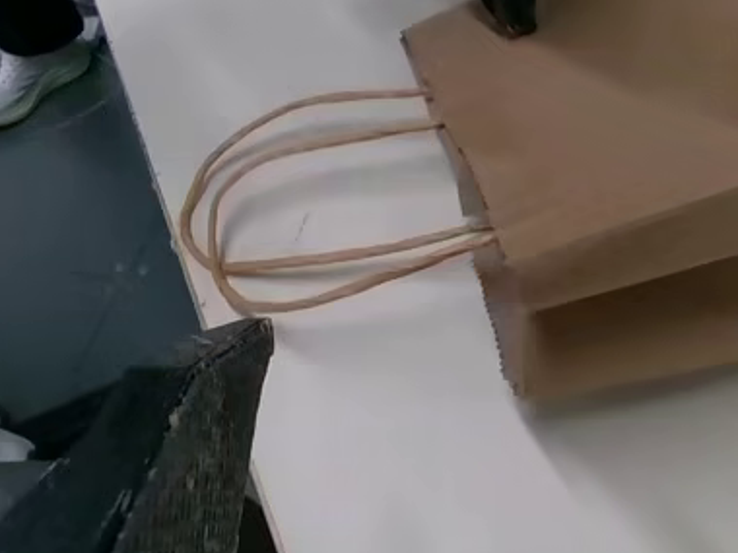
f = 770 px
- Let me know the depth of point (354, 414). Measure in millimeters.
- Roughly 229 millimeters.
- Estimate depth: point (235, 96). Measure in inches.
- Roughly 12.7 inches.
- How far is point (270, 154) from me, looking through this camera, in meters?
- Roughly 0.298 meters.
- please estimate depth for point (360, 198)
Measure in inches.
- Roughly 10.9 inches.
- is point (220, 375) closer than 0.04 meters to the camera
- No.
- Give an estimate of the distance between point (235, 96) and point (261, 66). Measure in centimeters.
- Roughly 1.9 centimeters.
